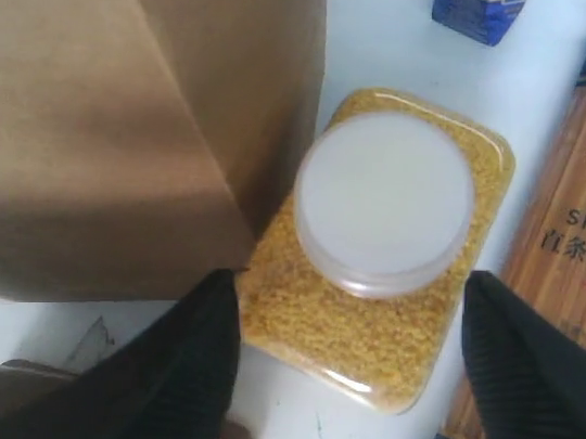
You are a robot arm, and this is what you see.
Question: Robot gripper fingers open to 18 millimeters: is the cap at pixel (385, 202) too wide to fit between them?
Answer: yes

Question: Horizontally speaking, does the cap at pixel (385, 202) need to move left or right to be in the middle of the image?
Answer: left

